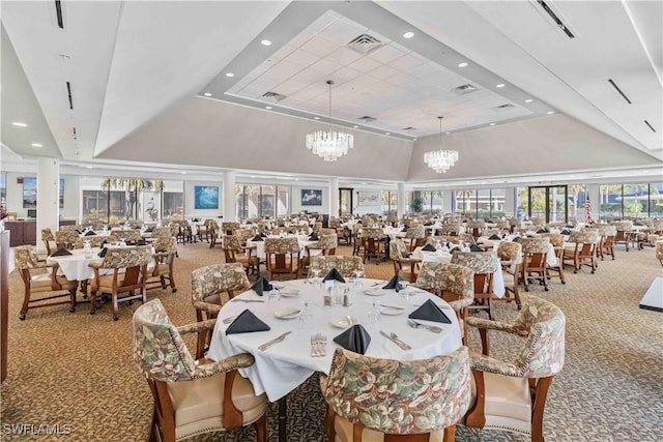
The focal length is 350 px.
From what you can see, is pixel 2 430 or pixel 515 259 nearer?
pixel 2 430

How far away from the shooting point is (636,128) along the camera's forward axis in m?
6.89

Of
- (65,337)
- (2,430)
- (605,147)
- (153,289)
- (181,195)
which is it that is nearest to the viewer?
(2,430)

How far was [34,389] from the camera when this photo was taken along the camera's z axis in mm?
2975

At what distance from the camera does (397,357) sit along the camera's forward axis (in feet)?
5.84

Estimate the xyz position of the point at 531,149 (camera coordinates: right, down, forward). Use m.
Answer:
(7.08, -2.52, 12.21)

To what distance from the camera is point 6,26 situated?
2652mm

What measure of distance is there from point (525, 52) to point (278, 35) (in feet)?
11.6

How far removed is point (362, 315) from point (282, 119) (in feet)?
30.2

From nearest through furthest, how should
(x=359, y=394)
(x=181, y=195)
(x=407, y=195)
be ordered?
(x=359, y=394)
(x=181, y=195)
(x=407, y=195)

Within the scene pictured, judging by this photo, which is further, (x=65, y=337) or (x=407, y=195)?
(x=407, y=195)

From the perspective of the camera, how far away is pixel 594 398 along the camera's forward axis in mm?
2836

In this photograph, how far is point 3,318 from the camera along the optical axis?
3191 millimetres

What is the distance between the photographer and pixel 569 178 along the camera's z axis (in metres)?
16.0

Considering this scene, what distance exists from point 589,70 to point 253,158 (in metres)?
9.81

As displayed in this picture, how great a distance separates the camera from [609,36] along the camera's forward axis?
3.06m

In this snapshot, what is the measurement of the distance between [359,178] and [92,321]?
510 inches

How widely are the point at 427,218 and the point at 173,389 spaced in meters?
15.8

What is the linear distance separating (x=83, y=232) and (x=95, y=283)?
5.88 meters

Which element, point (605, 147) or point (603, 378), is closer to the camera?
point (603, 378)

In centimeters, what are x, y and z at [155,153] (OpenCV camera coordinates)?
(-511, -196, 1005)

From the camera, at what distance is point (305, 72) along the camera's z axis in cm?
716

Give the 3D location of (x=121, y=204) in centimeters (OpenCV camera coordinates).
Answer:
(-992, -78, 1634)
